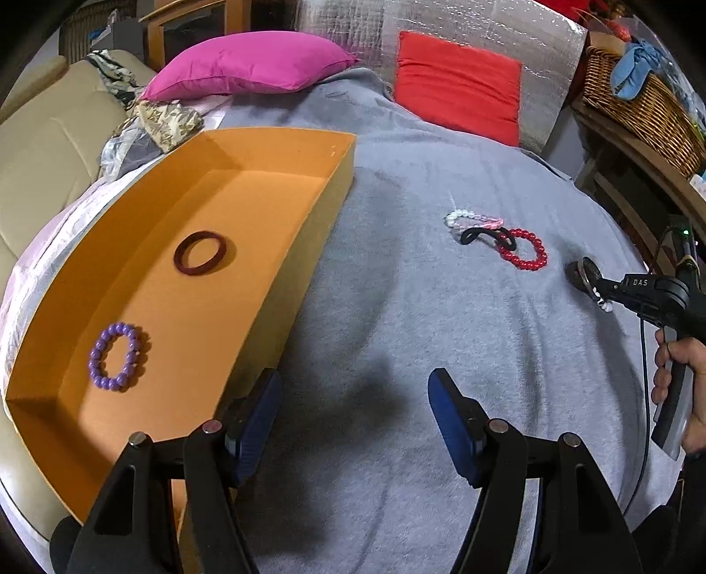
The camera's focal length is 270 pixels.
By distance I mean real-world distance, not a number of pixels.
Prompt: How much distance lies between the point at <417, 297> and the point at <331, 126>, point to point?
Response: ~39.1 cm

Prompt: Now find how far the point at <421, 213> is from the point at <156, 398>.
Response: ~28.6 cm

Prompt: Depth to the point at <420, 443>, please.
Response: ~14.4 cm

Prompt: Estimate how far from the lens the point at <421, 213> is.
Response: ~26.5 cm

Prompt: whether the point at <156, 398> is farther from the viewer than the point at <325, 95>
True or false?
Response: False

